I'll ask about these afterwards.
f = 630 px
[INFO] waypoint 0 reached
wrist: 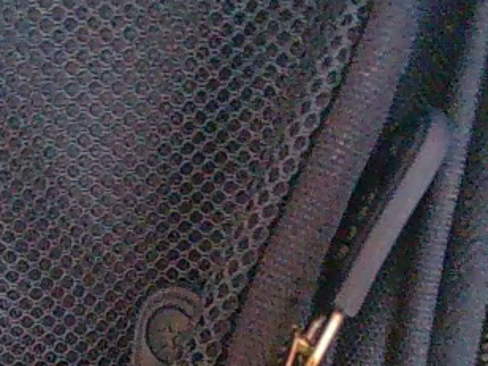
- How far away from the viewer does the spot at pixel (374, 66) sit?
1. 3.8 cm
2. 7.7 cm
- 2
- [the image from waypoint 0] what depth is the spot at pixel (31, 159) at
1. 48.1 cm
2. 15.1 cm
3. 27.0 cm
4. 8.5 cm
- 4
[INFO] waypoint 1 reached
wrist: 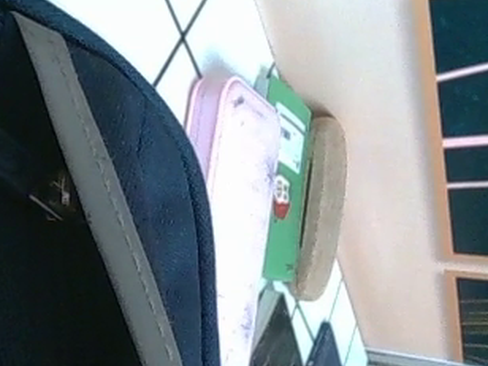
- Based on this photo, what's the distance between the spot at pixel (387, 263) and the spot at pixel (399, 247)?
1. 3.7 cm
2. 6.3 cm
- 1
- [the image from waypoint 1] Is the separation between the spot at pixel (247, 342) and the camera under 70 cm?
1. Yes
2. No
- 1
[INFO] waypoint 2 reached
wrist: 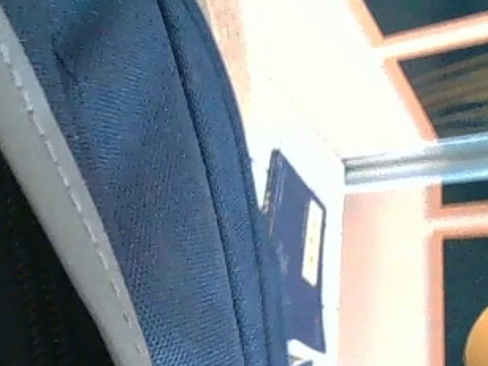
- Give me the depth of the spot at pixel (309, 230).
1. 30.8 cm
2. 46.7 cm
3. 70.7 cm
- 3
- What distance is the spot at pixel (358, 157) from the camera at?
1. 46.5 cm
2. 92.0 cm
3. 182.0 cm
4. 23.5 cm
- 2
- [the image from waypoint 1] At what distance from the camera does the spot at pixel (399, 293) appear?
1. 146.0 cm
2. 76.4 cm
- 2
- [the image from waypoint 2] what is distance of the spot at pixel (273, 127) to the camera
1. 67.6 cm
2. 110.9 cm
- 1
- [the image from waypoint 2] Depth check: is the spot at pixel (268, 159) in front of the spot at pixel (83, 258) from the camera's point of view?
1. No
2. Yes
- 1
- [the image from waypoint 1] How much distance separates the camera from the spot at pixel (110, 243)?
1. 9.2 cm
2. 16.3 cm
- 1
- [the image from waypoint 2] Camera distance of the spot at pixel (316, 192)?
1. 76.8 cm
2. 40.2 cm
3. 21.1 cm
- 1
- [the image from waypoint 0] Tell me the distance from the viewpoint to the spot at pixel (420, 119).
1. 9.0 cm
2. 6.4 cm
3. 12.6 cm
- 1
